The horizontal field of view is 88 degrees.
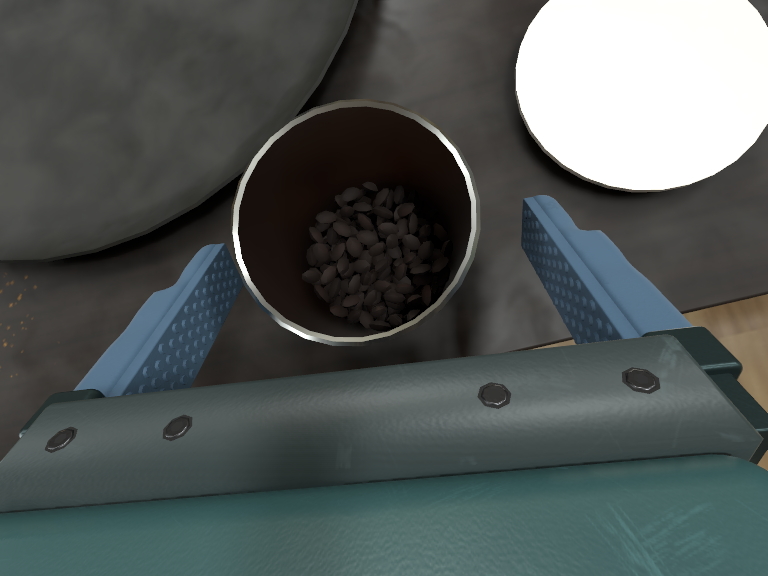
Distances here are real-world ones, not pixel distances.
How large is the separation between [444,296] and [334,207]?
3.70 inches

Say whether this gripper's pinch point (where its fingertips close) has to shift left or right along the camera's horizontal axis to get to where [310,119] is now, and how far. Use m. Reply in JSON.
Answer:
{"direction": "left", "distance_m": 0.019}

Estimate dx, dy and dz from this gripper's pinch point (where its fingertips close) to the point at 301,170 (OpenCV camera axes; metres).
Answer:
(-0.026, -0.026, -0.006)

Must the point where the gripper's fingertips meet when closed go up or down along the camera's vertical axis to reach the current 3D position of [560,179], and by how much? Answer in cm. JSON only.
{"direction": "up", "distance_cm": 4.1}

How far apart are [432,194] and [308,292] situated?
0.067m

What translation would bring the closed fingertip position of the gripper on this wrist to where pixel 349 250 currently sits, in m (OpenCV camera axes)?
(-0.011, 0.001, 0.017)

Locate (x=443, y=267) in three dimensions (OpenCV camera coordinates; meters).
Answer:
(0.025, -0.008, 0.164)

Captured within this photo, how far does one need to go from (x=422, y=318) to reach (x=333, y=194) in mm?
88

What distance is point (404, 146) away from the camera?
13.9 cm

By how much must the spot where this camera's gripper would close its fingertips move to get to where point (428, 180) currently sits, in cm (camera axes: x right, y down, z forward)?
(2.1, -2.5, 0.1)

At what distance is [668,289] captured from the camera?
0.652ft

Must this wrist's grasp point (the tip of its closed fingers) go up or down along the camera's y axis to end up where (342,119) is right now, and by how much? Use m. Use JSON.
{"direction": "up", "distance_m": 0.038}

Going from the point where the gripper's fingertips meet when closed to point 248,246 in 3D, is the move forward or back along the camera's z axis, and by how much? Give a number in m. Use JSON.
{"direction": "back", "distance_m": 0.025}

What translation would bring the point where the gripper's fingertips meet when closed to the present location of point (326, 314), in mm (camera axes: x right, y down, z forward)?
(-20, 28, 17)

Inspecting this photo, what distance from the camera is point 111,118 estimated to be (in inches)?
9.57

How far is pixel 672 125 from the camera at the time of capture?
202 mm

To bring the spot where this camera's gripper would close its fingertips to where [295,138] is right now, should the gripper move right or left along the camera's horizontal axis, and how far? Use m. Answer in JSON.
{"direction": "left", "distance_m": 0.025}

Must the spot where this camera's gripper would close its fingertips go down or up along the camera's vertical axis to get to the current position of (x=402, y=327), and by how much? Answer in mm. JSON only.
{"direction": "down", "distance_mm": 28}

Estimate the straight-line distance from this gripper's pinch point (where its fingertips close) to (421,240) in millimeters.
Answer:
31

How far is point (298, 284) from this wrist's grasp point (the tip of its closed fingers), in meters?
0.036
